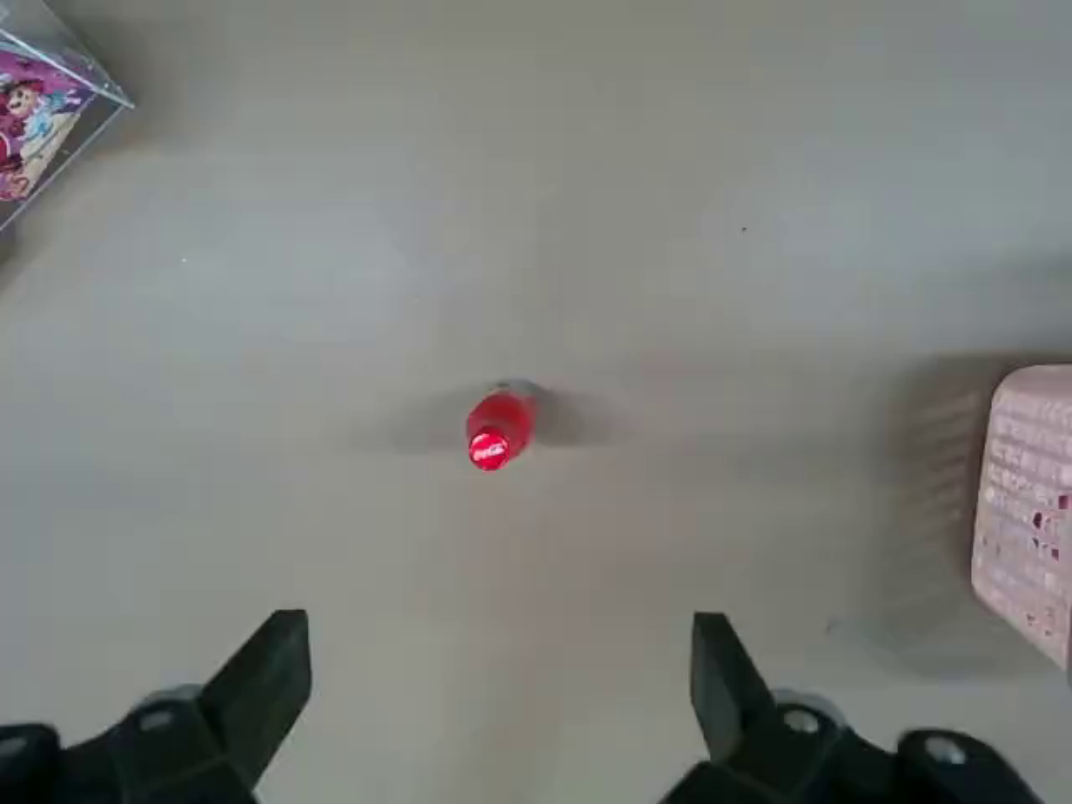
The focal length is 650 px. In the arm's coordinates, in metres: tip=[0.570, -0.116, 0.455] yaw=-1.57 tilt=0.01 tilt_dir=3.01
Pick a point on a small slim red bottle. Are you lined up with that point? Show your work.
Small slim red bottle: at (499, 422)
Where the gripper would land: (539, 398)
Gap right in the image ≈ -0.025 m
Gap up in the image ≈ -0.001 m
Image right, in the arm's axes = (cos(yaw), sin(yaw)) = (cos(-1.57), sin(-1.57)) = (0.001, -1.000)
Image up, in the arm's axes = (-sin(yaw), cos(yaw)) = (1.000, 0.001)
Move = gap right × image right + gap up × image up = -0.025 × (0.001, -1.000) + (-0.001) × (1.000, 0.001) = (-0.001, 0.025) m
Target = tip + move = (0.570, -0.116) + (-0.001, 0.025) = (0.569, -0.091) m
Length of the move = √((-0.001)² + 0.025²) = 0.025 m
Lined up (within 0.02 m)? 0.025 ≥ 0.02, so no
